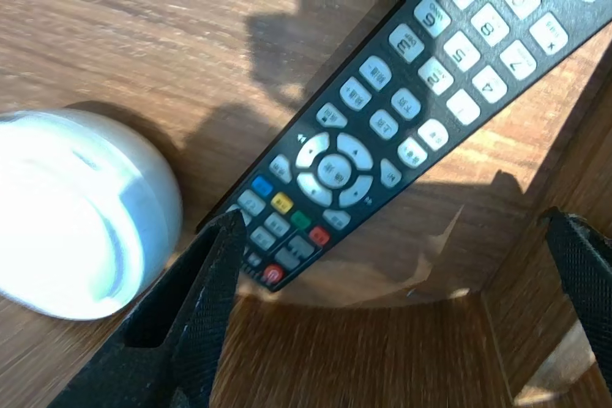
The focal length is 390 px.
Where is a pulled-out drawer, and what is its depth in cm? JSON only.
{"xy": [603, 140], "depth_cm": 12.9}
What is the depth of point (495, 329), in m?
0.166
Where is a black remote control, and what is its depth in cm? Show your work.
Position in the image: (409, 104)
Edges: (362, 43), (450, 150)
Size in pixels = √((450 − 362)² + (150 − 43)²) = 139 px
Physical size ≈ 4.7 cm
Distance from the camera = focal length × physical size ÷ size in pixels = 390 × 4.7 ÷ 139 = 13.2 cm
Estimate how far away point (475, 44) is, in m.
0.119
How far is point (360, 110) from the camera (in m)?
0.135
